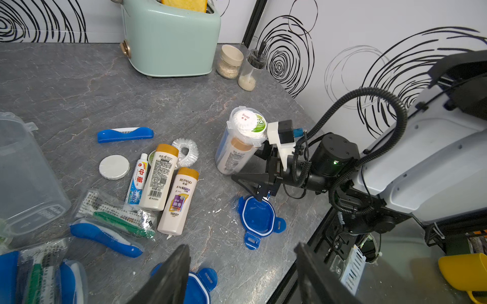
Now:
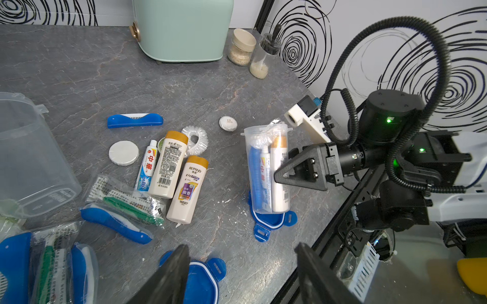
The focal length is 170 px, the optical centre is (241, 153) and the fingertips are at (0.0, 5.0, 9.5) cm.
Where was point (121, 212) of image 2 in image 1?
[112, 226]
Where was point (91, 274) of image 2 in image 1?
[81, 291]
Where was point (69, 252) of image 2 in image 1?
[57, 269]
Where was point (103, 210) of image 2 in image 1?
[94, 225]
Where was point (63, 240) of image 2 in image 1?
[51, 257]
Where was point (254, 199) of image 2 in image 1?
[244, 207]
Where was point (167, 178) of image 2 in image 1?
[158, 191]
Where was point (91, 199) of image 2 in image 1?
[81, 214]
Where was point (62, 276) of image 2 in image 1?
[50, 294]
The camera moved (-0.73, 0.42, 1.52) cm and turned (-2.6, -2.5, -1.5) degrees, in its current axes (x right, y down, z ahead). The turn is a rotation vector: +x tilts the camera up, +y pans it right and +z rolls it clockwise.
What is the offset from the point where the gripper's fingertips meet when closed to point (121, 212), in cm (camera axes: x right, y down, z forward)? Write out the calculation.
In image 1: (112, 226)
Lens distortion: small
Without the rotation = (112, 226) rotated by (2.6, 2.5, 1.5) degrees = (124, 212)
Shift in x = 124 - 121 = 3 px, too small to triangulate
Depth: about 25.8 cm
Right of the camera: about -18.3 cm
Down from the camera: about 8.3 cm
From the fingertips = (right, down, depth) - fingertips = (-18.3, 8.3, 25.8) - (0.0, 5.0, 9.5) = (-18.3, 3.3, 16.3) cm
Would the fingertips close on that exact spot? no
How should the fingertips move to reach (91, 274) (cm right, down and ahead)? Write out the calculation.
In image 1: (81, 291)
Lens distortion: small
Without the rotation = (81, 291) rotated by (2.6, 2.5, 1.5) degrees = (96, 270)
Shift in x = 96 - 91 = 5 px, too small to triangulate
Depth: about 22.0 cm
Right of the camera: about -19.5 cm
Down from the camera: about 14.7 cm
From the fingertips = (right, down, depth) - fingertips = (-19.5, 14.7, 22.0) - (0.0, 5.0, 9.5) = (-19.5, 9.7, 12.5) cm
Would the fingertips close on that exact spot? no
